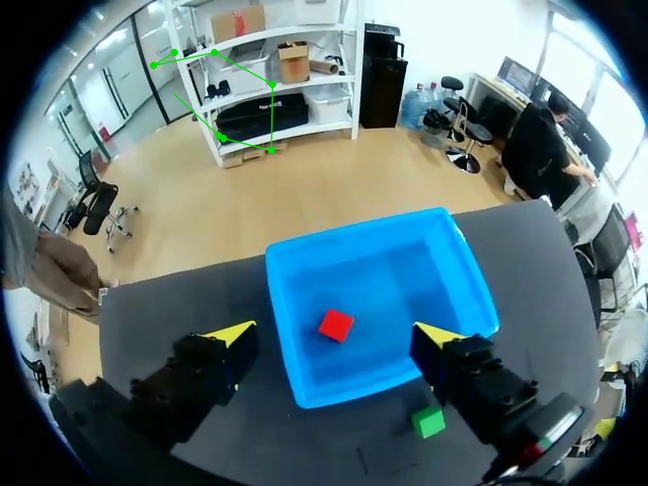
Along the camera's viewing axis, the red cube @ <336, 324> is 0.22 m out.
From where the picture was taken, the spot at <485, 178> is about 1.46 m away.
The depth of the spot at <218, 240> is 1.16 m.
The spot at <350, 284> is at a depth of 0.27 m.
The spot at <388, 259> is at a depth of 0.28 m.
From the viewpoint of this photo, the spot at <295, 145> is 1.53 m away.
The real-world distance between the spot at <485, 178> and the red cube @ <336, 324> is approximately 1.94 m.
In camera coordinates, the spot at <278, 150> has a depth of 1.50 m.
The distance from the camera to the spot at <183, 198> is 1.32 m.
